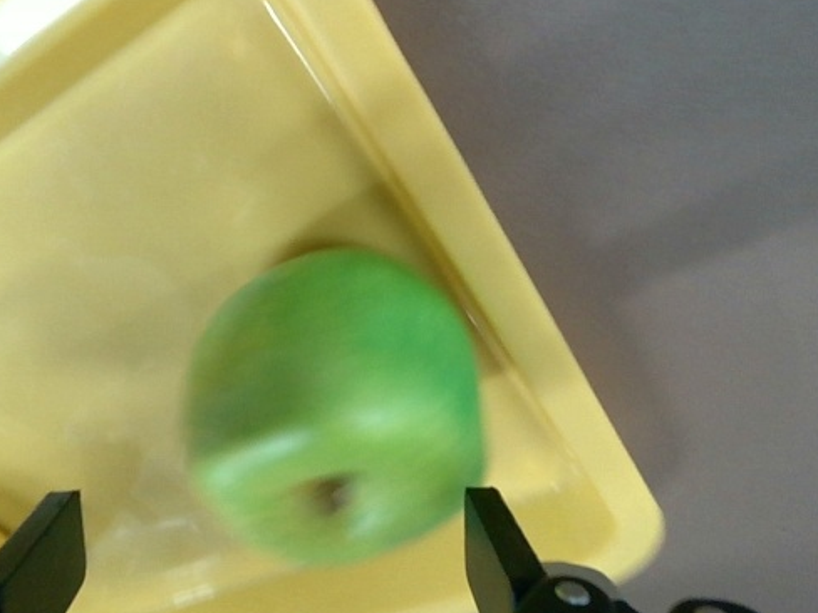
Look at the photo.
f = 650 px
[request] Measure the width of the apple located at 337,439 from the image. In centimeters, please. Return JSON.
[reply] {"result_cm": 7.9}
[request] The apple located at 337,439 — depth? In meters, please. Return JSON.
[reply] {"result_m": 0.158}
